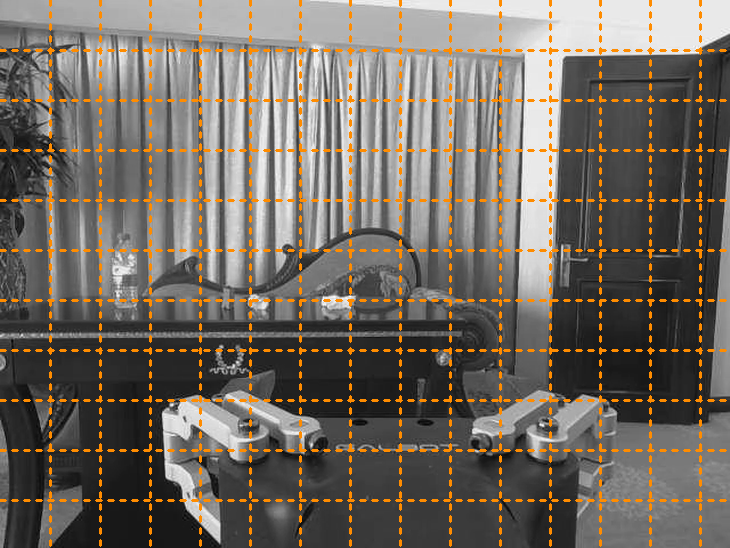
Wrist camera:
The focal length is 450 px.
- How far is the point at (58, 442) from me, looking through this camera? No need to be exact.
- The camera is 1.7 m from the point at (58, 442).
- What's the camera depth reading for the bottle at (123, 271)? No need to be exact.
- Roughly 1.2 m.
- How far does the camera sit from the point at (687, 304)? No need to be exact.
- The camera is 2.4 m from the point at (687, 304).
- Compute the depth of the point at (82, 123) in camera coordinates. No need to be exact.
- Approximately 2.9 m.
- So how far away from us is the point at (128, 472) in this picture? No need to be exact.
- 1.5 m.
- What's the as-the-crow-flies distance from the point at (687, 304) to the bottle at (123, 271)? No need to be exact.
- About 2.7 m.
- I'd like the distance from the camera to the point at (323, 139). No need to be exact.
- The depth is 3.1 m.
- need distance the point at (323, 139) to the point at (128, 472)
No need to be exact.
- The distance is about 2.4 m.
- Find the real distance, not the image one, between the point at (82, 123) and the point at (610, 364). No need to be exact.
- Close to 3.6 m.
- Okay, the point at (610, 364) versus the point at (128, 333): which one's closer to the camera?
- It looks like the point at (128, 333) is nearer.
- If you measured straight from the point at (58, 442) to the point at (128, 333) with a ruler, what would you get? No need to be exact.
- Roughly 1.0 m.
